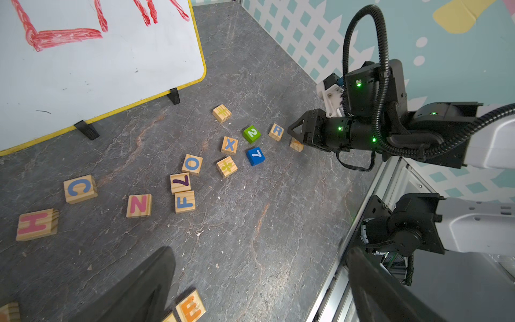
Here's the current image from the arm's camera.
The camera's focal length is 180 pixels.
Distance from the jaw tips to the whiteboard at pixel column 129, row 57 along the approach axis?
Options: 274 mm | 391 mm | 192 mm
274 mm
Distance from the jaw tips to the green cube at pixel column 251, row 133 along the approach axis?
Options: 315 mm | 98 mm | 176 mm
315 mm
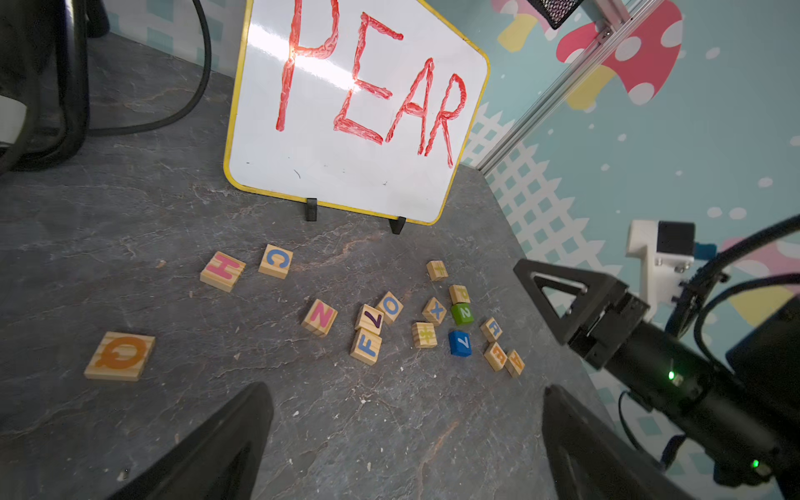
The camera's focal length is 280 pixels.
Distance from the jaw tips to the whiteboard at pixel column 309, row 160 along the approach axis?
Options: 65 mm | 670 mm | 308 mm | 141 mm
308 mm
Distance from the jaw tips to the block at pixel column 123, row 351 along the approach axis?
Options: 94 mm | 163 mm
94 mm
